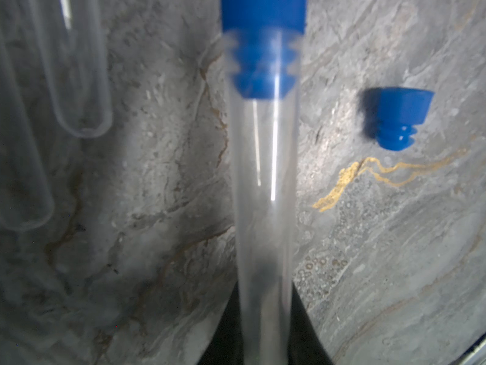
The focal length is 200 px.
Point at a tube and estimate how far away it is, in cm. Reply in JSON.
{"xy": [67, 20], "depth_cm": 6.0}
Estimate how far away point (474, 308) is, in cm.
13.9
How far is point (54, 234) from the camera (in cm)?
8.2
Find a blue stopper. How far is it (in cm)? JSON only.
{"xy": [403, 104], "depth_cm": 7.0}
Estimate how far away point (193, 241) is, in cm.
9.1
